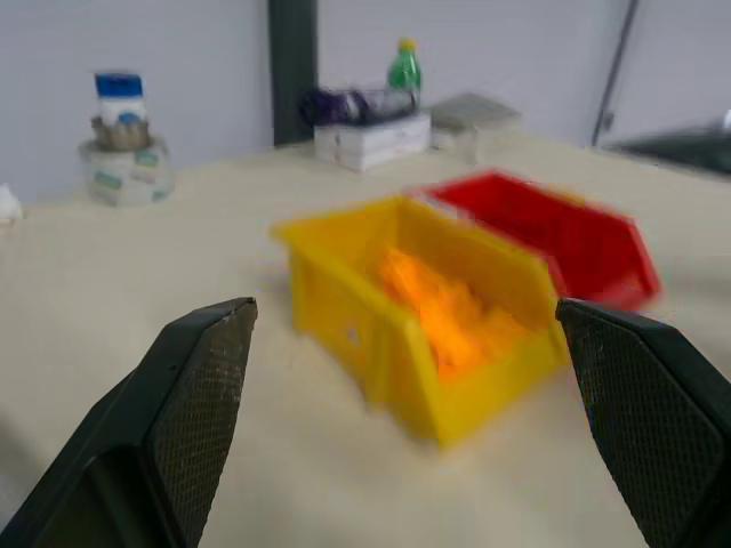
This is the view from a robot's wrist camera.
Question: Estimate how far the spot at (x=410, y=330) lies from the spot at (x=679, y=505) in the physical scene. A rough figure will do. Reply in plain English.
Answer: My estimate is 15cm.

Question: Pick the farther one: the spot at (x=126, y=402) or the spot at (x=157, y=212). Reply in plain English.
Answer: The spot at (x=157, y=212) sits farther back.

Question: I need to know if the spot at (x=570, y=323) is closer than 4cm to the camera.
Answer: no

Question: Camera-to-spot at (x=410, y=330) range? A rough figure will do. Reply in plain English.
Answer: It's roughly 21cm from the lens.

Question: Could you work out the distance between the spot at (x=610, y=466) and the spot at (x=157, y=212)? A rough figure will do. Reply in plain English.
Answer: It's about 50cm.

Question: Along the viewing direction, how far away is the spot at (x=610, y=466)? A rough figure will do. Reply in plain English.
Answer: That's 8cm.

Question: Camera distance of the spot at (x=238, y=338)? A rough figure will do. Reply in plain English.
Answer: Estimated at 9cm.

